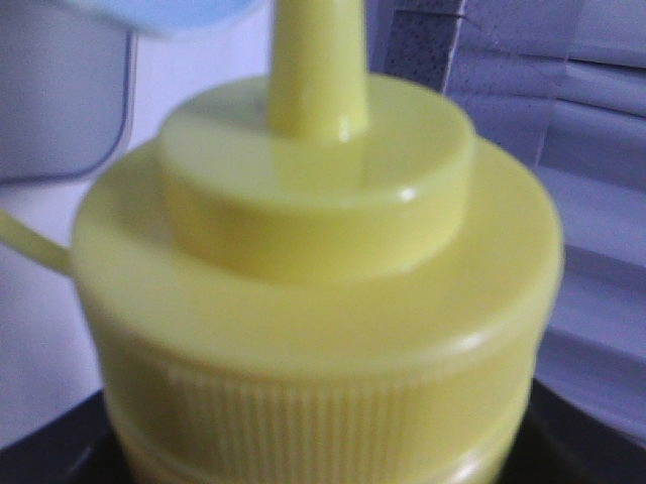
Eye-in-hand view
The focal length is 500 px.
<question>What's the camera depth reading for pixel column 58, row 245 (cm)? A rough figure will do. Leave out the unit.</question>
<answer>10</answer>
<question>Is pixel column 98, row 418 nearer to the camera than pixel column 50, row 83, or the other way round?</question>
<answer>pixel column 98, row 418</answer>
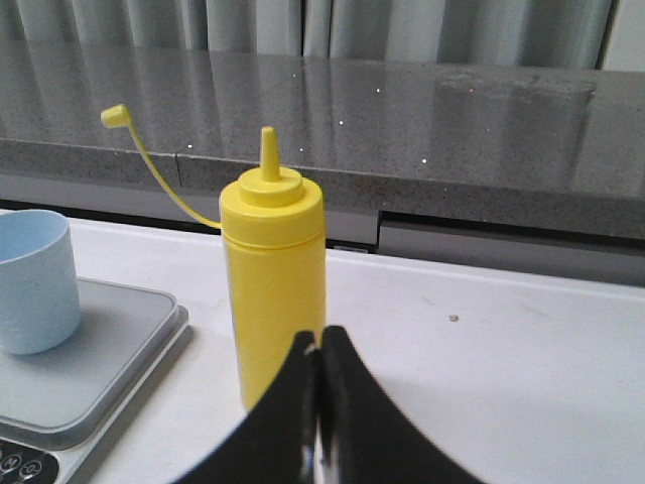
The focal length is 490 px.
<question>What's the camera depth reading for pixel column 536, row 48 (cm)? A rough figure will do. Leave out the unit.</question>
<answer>99</answer>
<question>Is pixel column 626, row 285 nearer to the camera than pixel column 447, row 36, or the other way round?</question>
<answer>pixel column 626, row 285</answer>
